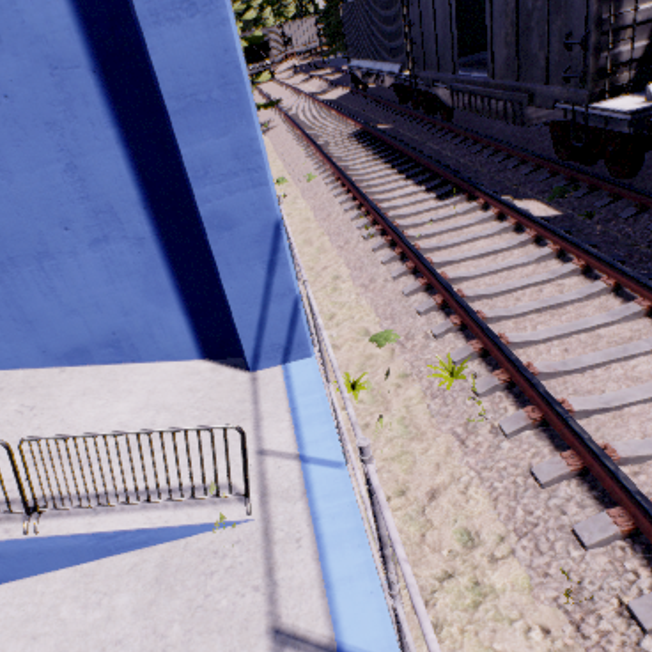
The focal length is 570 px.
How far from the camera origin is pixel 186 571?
491cm

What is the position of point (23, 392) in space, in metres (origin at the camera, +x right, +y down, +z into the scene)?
(-4.08, 0.92, 7.43)

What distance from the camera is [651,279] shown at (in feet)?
25.9

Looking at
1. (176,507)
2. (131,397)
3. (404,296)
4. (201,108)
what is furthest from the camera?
(404,296)

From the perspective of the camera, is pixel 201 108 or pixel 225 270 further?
pixel 225 270

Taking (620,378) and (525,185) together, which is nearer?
(620,378)

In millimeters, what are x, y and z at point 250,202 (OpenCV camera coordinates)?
(-925, -1430, 7157)

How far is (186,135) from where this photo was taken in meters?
6.76

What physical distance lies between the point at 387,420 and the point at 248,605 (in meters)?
2.74

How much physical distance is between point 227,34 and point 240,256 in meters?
2.33

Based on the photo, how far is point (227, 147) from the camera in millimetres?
6878

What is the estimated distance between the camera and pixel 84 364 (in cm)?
814

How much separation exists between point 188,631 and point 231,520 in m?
1.20

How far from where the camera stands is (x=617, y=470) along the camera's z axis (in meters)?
4.60

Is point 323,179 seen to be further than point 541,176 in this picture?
Yes

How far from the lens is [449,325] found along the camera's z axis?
306 inches

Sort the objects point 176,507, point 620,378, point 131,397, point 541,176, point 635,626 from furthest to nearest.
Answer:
point 541,176
point 131,397
point 620,378
point 176,507
point 635,626

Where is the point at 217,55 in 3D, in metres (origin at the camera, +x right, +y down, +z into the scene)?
(-1.17, -2.79, 6.51)

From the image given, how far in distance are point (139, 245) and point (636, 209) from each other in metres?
8.12

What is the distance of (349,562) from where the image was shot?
466 centimetres

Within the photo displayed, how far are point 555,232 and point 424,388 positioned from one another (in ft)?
13.4

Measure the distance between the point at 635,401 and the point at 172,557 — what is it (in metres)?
4.81

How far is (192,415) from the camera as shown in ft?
23.1
